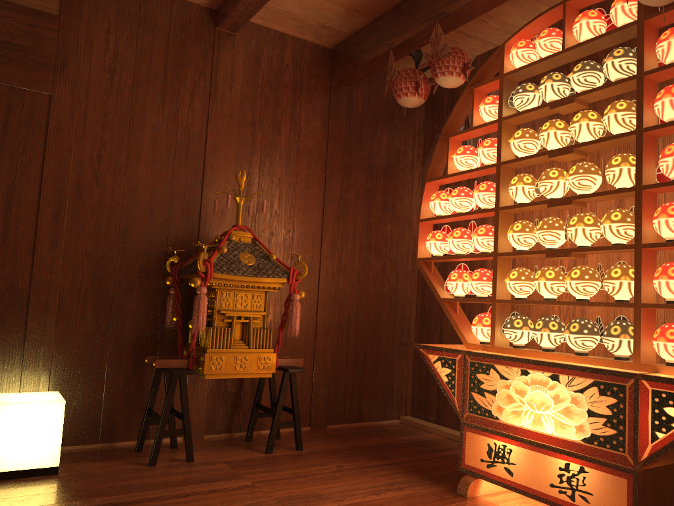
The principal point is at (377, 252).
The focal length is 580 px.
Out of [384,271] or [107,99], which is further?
[384,271]

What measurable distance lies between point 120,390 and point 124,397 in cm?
5

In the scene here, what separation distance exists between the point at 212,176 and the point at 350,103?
113 cm

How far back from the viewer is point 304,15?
3.53 m

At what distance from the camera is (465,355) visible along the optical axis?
2698mm

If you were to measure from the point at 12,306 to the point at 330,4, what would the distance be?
92.3 inches

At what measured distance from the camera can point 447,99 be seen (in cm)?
418

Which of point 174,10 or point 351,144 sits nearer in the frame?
point 174,10

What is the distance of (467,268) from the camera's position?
123 inches

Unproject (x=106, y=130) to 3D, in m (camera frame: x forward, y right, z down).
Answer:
(3.12, -1.46, -0.66)

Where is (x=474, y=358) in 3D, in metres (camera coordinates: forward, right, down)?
(2.65, 0.44, 0.48)

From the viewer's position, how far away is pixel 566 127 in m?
2.56

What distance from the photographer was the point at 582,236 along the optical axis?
7.83 feet

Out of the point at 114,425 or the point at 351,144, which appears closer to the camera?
the point at 114,425

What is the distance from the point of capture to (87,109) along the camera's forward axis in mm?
3073

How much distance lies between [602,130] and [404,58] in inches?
77.7

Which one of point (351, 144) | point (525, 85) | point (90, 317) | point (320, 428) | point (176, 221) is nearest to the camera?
point (525, 85)

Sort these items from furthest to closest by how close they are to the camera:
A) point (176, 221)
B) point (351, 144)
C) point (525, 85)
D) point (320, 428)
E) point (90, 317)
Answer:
point (351, 144) → point (320, 428) → point (176, 221) → point (90, 317) → point (525, 85)

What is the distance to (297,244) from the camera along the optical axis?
3728 mm

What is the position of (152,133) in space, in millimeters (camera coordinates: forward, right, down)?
(3254, -1260, -668)

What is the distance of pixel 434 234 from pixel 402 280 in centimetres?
106

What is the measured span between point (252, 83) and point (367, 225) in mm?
1194

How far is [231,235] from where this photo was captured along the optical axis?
121 inches
